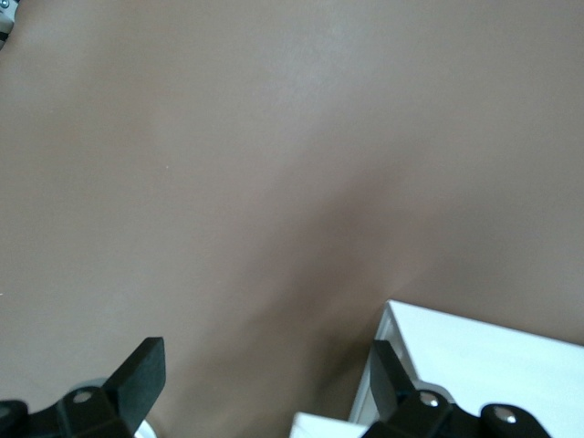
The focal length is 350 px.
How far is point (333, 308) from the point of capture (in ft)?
1.578

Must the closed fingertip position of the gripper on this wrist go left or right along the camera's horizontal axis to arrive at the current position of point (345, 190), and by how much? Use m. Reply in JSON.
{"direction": "right", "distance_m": 0.074}

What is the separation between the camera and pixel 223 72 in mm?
406

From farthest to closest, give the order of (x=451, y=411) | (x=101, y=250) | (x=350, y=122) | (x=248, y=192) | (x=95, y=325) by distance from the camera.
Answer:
(x=95, y=325)
(x=101, y=250)
(x=248, y=192)
(x=350, y=122)
(x=451, y=411)

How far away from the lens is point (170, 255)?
18.68 inches

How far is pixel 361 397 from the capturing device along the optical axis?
489 millimetres

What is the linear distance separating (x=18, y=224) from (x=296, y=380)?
0.443 meters

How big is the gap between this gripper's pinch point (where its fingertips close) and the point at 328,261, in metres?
0.304

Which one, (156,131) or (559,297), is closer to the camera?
(156,131)

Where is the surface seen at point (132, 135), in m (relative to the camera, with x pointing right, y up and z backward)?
(-0.199, 0.105, -0.433)

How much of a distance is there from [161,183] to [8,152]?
0.201 metres

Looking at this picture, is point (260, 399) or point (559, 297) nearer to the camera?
point (559, 297)

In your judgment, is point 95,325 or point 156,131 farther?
point 95,325

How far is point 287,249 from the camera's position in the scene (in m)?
0.462

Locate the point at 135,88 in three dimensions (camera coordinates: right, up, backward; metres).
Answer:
(-0.189, 0.157, -0.417)

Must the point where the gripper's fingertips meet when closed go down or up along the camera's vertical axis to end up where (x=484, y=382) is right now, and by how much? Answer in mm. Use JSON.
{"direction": "down", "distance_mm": 98}

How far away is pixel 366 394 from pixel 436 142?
0.341m

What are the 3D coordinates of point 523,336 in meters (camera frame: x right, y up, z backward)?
(0.302, -0.153, -0.460)

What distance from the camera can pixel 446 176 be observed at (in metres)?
0.423

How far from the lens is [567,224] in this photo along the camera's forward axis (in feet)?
1.414

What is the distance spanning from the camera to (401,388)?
0.114 metres

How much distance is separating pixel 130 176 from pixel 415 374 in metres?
0.398

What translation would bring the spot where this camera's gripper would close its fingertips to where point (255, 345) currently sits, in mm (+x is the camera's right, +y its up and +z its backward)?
(-45, -119, -341)

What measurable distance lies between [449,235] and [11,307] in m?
0.623

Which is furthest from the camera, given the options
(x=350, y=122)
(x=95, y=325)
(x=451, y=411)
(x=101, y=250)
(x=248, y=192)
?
(x=95, y=325)

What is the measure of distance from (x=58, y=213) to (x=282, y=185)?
11.92 inches

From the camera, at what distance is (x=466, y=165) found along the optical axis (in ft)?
1.372
